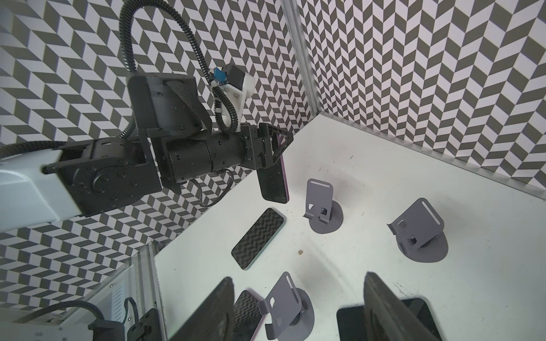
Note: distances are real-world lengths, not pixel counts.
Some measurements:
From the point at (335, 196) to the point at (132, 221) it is 23.1 in.
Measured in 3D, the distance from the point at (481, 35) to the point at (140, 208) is 32.9 in.
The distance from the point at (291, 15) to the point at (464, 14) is 17.5 in.
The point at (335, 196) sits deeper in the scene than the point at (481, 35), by 7.2 in.
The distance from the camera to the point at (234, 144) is 10.9 in.
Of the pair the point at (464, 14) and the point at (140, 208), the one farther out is the point at (140, 208).
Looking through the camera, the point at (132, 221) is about 22.1 in away.
